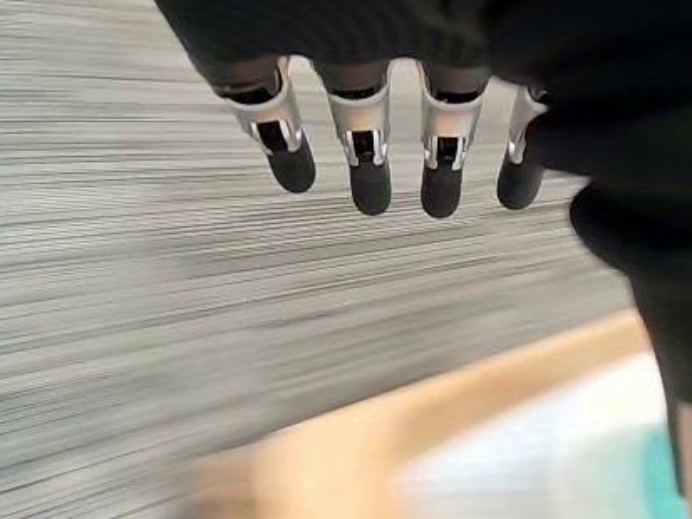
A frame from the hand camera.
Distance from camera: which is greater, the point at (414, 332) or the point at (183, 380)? The point at (414, 332)
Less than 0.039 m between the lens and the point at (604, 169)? No
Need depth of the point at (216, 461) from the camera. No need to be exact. Roughly 0.57 m
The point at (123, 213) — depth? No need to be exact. Roughly 0.61 m
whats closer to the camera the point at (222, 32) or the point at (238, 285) The point at (222, 32)
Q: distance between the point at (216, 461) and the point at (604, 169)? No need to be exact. Roughly 0.57 m
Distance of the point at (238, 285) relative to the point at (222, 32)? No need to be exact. Roughly 0.56 m
